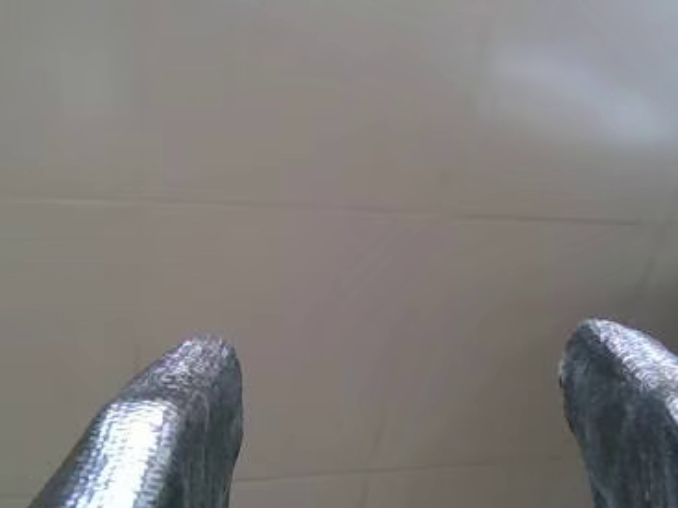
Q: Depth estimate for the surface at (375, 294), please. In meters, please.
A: around 0.500 m
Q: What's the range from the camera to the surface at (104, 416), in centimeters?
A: around 7.3 cm
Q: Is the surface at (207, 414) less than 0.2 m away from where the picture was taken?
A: yes
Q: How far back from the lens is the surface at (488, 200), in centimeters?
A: around 49.2 cm
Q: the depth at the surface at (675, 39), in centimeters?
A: around 47.7 cm
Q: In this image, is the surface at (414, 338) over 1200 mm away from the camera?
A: no
